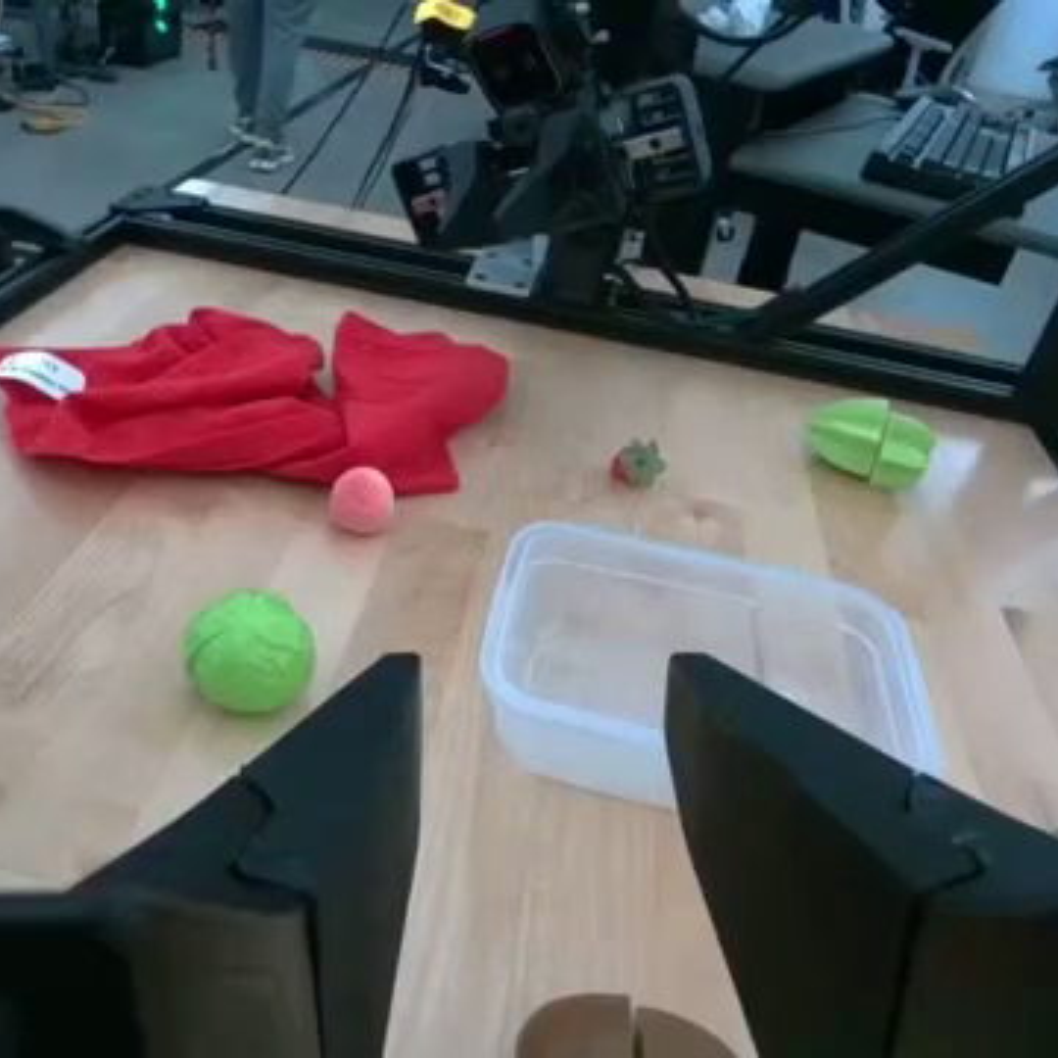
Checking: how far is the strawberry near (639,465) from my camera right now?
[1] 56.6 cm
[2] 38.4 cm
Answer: [1]
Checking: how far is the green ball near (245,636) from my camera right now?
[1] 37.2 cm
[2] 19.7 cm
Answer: [1]
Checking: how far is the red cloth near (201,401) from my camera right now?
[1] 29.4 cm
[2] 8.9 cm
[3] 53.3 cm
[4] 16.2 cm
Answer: [3]
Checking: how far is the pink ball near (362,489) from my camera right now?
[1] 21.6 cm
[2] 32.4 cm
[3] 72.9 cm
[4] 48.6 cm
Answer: [4]
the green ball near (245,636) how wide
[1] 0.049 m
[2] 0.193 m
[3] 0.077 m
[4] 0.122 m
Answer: [1]
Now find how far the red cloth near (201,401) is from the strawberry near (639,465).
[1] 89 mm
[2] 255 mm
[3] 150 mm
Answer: [2]
